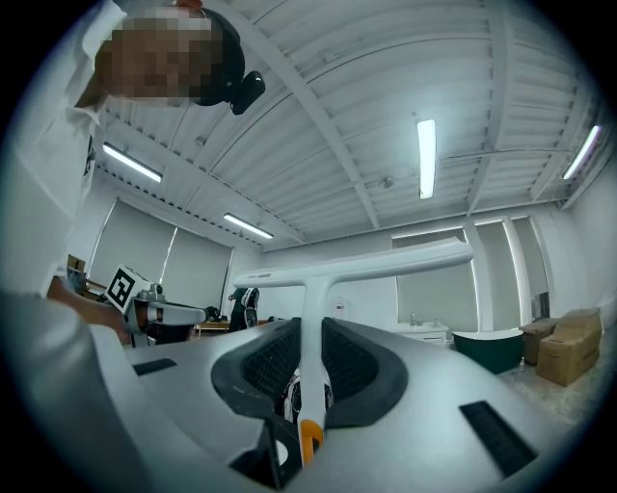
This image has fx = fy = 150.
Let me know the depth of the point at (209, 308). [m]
3.235 meters
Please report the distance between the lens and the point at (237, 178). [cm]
207.6 centimeters
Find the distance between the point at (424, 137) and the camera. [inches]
36.5 inches
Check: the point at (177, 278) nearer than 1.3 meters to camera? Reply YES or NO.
NO
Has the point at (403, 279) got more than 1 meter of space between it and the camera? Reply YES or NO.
YES
